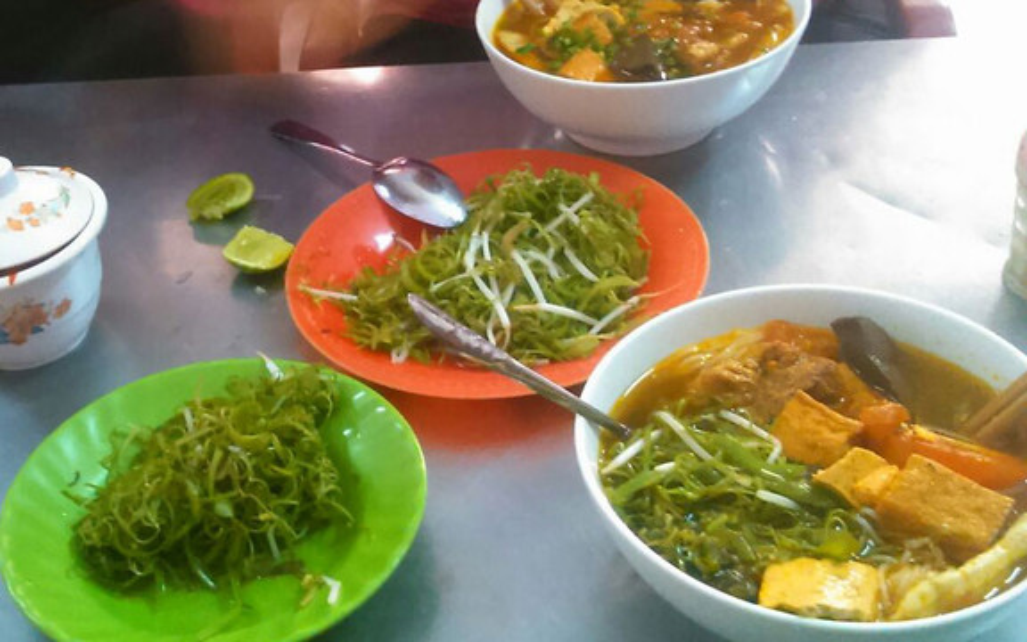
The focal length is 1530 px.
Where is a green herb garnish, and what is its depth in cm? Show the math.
Pixel: (510, 273)
Opposite edges: (311, 295), (639, 241)
Span in pixels = √((639 − 311)² + (295 − 241)²) = 332 px
Physical span ≈ 17.7 cm
Distance from the camera = focal length × physical span / span in pixels = 1530 × 17.7 / 332 = 81.6 cm
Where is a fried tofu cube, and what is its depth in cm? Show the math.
Pixel: (942, 509)
Opposite edges: (885, 491), (1001, 526)
Span in pixels = √((1001 − 885)² + (526 − 491)²) = 121 px
Physical span ≈ 4.9 cm
Distance from the camera = focal length × physical span / span in pixels = 1530 × 4.9 / 121 = 62.0 cm
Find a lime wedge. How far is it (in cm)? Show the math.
Pixel: (257, 250)
Opposite edges: (223, 250), (291, 252)
Span in pixels = √((291 − 223)² + (252 − 250)²) = 68 px
Physical span ≈ 3.8 cm
Distance from the camera = focal length × physical span / span in pixels = 1530 × 3.8 / 68 = 85.5 cm
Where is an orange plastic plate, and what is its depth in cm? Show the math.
Pixel: (378, 236)
Opposite edges: (289, 300), (703, 232)
Span in pixels = √((703 − 289)² + (300 − 232)²) = 420 px
Physical span ≈ 22.8 cm
Distance from the camera = focal length × physical span / span in pixels = 1530 × 22.8 / 420 = 83.1 cm
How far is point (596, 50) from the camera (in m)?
0.903
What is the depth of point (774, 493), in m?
0.636
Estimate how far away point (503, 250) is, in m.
0.824
